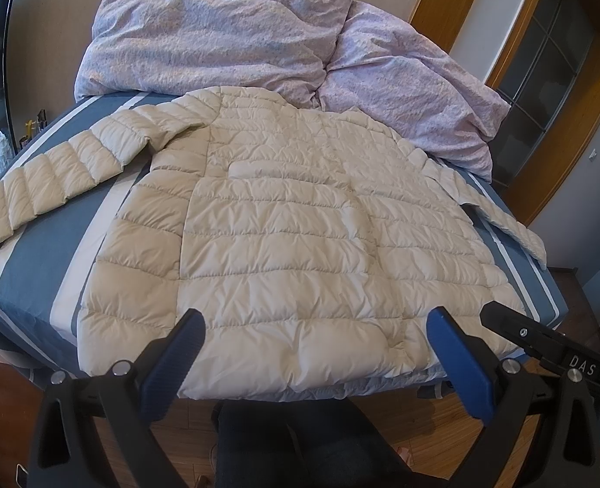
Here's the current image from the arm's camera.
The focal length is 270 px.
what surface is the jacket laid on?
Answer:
a bed with blue and white striped bedding
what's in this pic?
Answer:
A cream quilted puffer jacket is spread out on a bed, with the gripper's two blue-padded fingers in front of it.
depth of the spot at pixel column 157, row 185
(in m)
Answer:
About 0.256 m
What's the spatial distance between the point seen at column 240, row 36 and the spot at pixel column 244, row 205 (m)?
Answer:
About 0.444 m
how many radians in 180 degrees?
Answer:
180 degrees is pi radians, about 3.14.
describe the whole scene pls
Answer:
A pale quilted jacket lies flat with its sleeves spread out on blue and white striped bedding. Pale patterned bedding is piled up behind it, and there's a wooden-framed door with dark glass panes on the right. Black gripper fingers with blue pads reach in from the bottom, and someone's dark-clothed legs show between them.
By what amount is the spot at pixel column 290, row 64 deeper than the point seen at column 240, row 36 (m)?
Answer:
About 0.067 m
